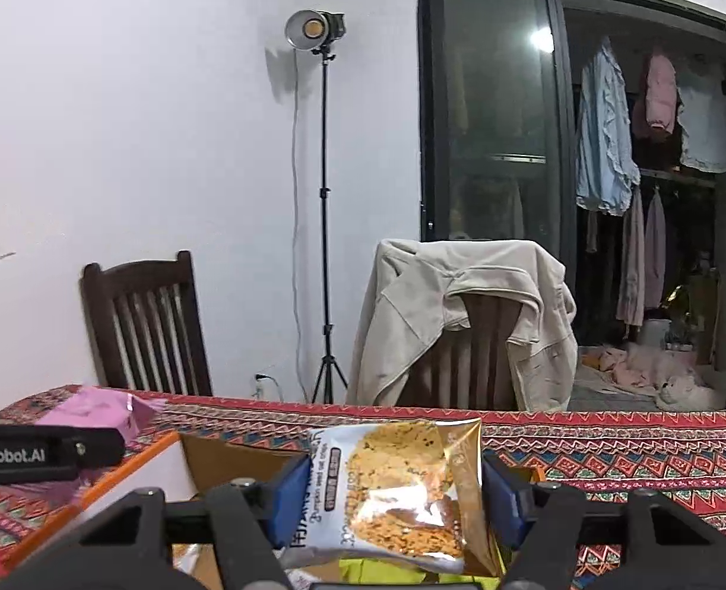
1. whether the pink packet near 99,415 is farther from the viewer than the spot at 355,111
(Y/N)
N.
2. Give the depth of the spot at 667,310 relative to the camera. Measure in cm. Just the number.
302
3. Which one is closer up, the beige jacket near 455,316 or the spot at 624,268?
beige jacket near 455,316
